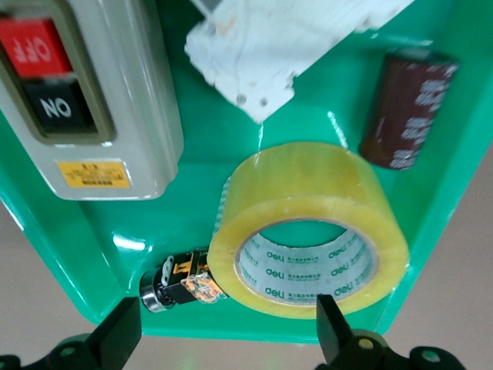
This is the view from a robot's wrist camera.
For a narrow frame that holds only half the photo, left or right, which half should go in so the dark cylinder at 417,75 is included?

right

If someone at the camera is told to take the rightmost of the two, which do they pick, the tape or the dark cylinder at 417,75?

the dark cylinder

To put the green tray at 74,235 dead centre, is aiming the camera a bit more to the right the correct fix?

no

